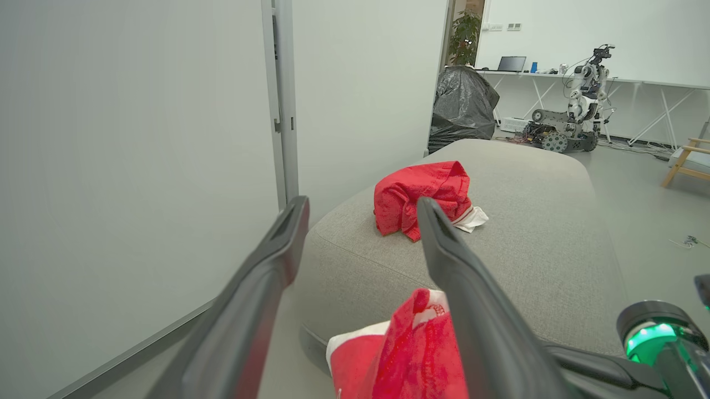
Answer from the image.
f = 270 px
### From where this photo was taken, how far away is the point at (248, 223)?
The depth is 28.2 in.

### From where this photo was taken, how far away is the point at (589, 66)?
The depth is 83.3 in.

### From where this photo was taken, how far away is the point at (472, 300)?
The depth is 2.6 in.

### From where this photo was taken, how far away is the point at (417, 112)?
The depth is 52.6 in.

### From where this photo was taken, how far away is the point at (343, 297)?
The depth is 18.6 in.

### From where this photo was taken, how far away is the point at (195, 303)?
The depth is 25.4 in.

